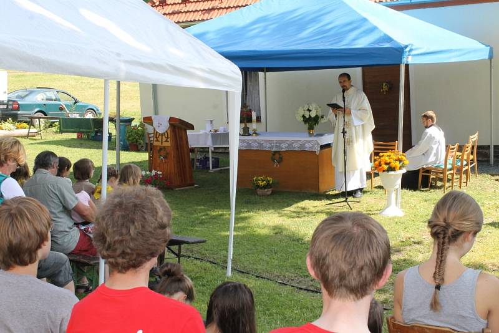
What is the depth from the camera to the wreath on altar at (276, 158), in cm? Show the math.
Edges: (276, 150), (276, 166)
Actual size across the view ≈ 27.0 cm
Size in pixels = 166 − 150 = 16 px
Focal length ≈ 630 px
Depth = focal length × actual size ÷ size in pixels = 630 × 27.0 ÷ 16 = 1063.1 cm
